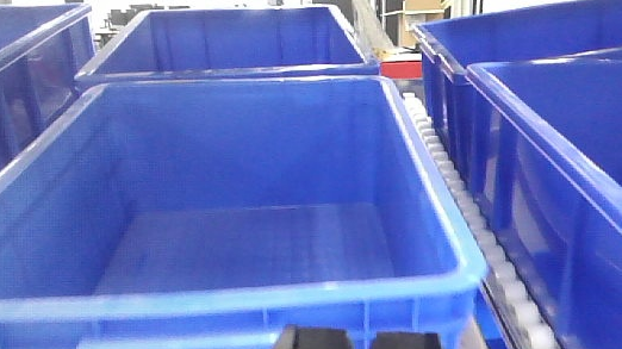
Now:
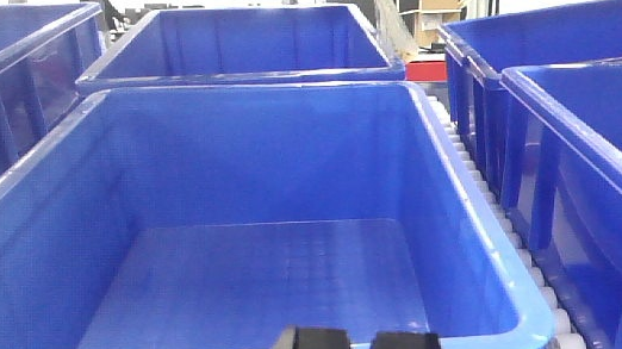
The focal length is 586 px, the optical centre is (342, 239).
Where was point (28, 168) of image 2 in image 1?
[37, 152]
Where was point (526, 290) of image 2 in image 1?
[467, 244]
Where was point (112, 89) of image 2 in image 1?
[109, 84]
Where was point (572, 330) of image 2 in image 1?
[528, 299]
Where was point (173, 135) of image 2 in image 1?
[165, 126]
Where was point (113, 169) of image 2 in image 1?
[110, 157]
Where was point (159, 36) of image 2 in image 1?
[149, 34]
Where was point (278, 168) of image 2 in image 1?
[263, 157]
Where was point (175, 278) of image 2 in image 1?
[169, 257]
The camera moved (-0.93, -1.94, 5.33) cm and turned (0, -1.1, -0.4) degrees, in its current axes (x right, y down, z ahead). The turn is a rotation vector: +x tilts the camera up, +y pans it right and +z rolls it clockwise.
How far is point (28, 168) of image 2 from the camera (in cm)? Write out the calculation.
Same point in image 1: (37, 152)
Lens distortion: small
Corrected for the turn = (37, 152) rotated by (0, 1.1, 0.4) degrees = (52, 151)
Parallax in x = 52 − 28 = 24 px
Pixels from centre = 52 − 342 = -290 px
Depth = (focal length × move right − pixels from centre × move ahead) ÷ parallax = (586 × (-0.93) − (-290) × 5.33) ÷ 24 = (-544.98 − (-1545.7)) ÷ 24 = 1000.72 ÷ 24 = 41.7 cm
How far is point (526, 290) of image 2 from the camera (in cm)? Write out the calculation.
Same point in image 1: (467, 244)
Lens distortion: small
Corrected for the turn = (467, 244) rotated by (0, 1.1, 0.4) degrees = (479, 245)
Parallax in x = 479 − 526 = -47 px
Pixels from centre = 479 − 342 = 137 px
Depth = (focal length × move right − pixels from centre × move ahead) ÷ parallax = (586 × (-0.93) − 137 × 5.33) ÷ (-47) = (-544.98 − 730.21) ÷ (-47) = -1275.19 ÷ (-47) = 27.1 cm
